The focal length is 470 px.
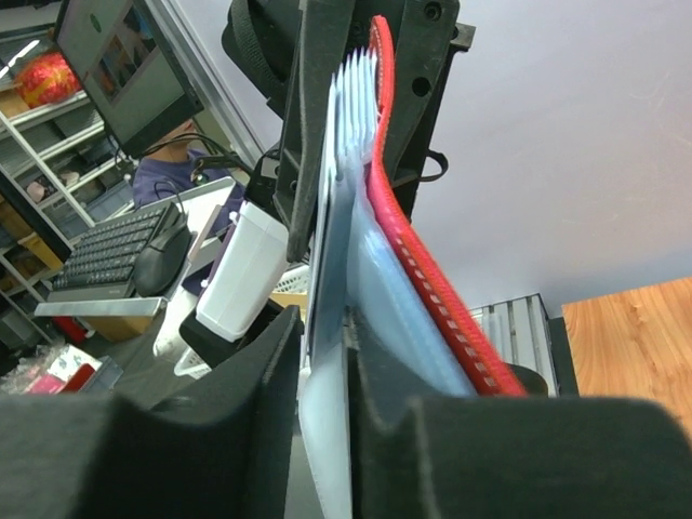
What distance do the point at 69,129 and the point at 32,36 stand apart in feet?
3.322

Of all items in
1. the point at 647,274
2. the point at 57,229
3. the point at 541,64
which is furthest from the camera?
the point at 57,229

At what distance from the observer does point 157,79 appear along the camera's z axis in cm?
53.0

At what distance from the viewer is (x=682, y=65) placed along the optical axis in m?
0.517

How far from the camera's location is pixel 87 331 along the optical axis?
14.181 feet

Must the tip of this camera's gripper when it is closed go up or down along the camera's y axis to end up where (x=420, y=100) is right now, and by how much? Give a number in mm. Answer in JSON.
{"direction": "up", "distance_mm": 82}

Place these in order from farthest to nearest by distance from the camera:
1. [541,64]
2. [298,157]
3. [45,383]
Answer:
1. [45,383]
2. [541,64]
3. [298,157]

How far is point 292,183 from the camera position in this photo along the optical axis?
0.717 ft

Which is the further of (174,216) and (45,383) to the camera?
(45,383)

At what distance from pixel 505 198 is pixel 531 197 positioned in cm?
3.4

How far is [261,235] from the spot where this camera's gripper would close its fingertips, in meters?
0.239

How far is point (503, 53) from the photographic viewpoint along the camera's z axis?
1.812 ft

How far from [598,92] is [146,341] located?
376.9 centimetres

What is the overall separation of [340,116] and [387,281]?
0.196 ft

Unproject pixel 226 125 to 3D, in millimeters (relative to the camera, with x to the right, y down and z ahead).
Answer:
(-170, -190, 657)

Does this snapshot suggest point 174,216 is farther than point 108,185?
No

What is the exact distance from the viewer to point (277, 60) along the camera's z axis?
275mm

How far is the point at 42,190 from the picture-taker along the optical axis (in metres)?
3.780

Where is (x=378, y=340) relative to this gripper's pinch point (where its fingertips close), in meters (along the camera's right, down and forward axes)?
(0.015, 0.001, -0.037)

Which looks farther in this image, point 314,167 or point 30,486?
point 314,167

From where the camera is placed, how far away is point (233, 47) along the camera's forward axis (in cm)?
29.8

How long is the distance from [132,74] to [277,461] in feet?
1.972

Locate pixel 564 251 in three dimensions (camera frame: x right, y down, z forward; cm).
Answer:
(31.7, -1.2, 67.4)

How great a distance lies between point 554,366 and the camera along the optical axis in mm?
611

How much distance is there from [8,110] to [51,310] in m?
3.894

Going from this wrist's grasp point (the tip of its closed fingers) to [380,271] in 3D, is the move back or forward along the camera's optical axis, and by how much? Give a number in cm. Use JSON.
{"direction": "back", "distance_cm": 3.4}

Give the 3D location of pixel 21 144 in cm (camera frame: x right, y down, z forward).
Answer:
(-250.4, -88.8, 352.2)
